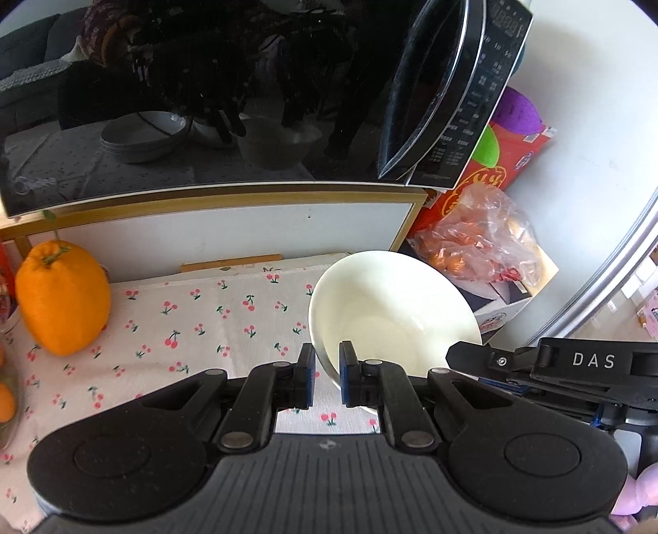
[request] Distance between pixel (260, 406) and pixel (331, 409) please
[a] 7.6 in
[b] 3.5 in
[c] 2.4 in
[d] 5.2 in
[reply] a
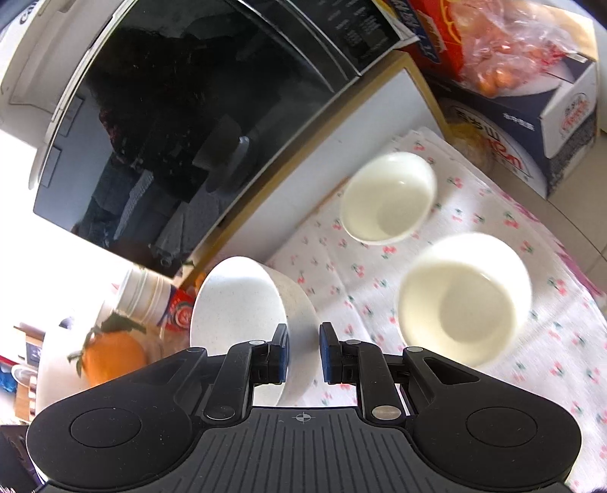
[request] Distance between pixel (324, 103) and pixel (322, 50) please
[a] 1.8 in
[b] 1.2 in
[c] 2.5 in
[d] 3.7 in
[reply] c
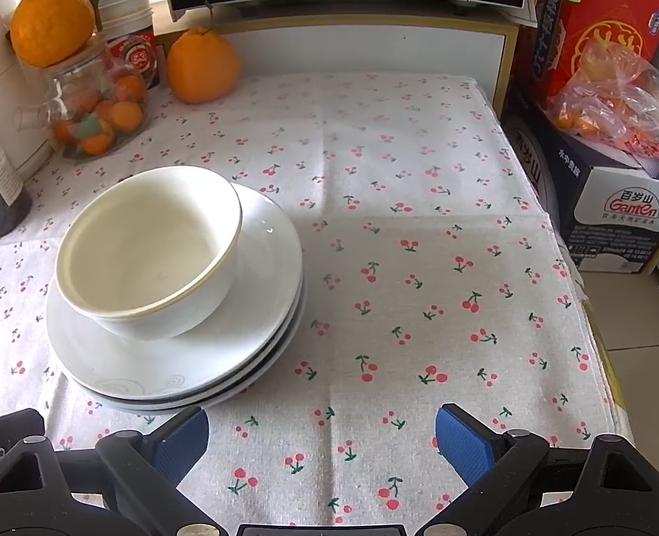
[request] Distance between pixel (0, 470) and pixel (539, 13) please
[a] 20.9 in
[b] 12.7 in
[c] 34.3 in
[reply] c
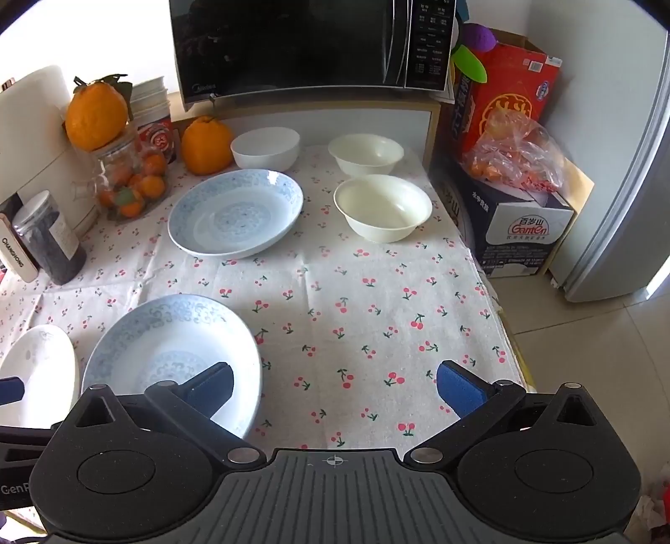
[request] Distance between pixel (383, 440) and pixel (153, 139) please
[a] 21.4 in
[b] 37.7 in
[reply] a
